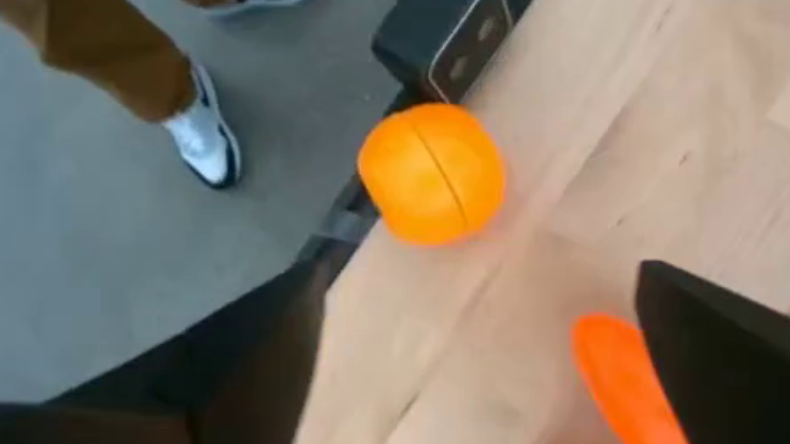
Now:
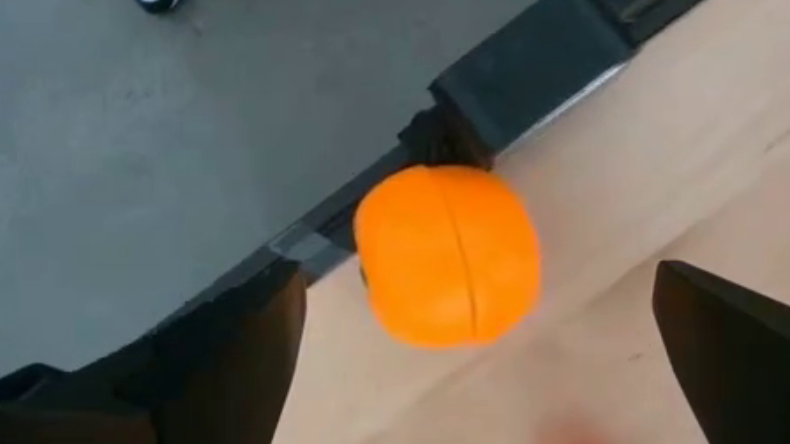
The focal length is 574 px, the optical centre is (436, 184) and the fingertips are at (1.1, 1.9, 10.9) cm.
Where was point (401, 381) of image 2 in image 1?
[442, 301]
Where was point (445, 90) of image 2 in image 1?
[386, 47]
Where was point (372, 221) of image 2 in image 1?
[369, 162]
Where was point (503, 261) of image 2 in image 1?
[468, 159]
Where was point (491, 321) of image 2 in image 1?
[474, 206]
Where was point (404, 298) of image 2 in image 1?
[405, 204]
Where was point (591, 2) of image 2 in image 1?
out of view
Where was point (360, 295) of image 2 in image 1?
[385, 233]
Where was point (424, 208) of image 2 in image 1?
[401, 140]
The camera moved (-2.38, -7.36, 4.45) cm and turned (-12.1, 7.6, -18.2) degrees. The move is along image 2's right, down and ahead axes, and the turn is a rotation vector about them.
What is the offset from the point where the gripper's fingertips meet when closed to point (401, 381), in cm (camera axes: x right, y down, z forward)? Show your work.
Same point in image 1: (442, 301)
Lens distortion: small
Without the rotation = (442, 301) rotated by (12.1, -7.6, 18.2) degrees = (350, 165)
Shift in y = 165 - 381 = -216 px
Pixels from centre = 165 - 184 = -19 px
Depth = (focal length × move down - pixels from centre × move ahead) / shift = (574 × (-7.36) - (-19) × 4.45) / (-216) = (-4224.64 - (-84.55)) / (-216) = -4140.09 / (-216) = 19.2 cm
Right of the camera = (x - centre x) × depth / focal length = (401 - 436) × 19.2 / 574 = -1.2 cm
Down from the camera = (y - centre y) × depth / focal length = (381 - 184) × 19.2 / 574 = 6.6 cm
From the fingertips = (right, down, depth) - fingertips = (-1.2, 6.6, 19.2) - (1.1, 1.9, 10.9) = (-2.3, 4.7, 8.3) cm
Between the fingers? no
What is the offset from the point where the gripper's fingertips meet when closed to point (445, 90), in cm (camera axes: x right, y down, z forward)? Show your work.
Same point in image 1: (386, 47)
Lens distortion: small
Without the rotation = (386, 47) rotated by (12.1, -7.6, 18.2) degrees = (372, -114)
Shift in y = -114 - 90 = -204 px
Pixels from centre = -114 - 184 = -298 px
Depth = (focal length × move down - pixels from centre × move ahead) / shift = (574 × (-7.36) - (-298) × 4.45) / (-204) = (-4224.64 - (-1326.1)) / (-204) = -2898.54 / (-204) = 14.2 cm
Right of the camera = (x - centre x) × depth / focal length = (445 - 436) × 14.2 / 574 = 0.2 cm
Down from the camera = (y - centre y) × depth / focal length = (90 - 184) × 14.2 / 574 = -2.3 cm
From the fingertips = (right, down, depth) - fingertips = (0.2, -2.3, 14.2) - (1.1, 1.9, 10.9) = (-0.9, -4.2, 3.3) cm
Between the fingers? no
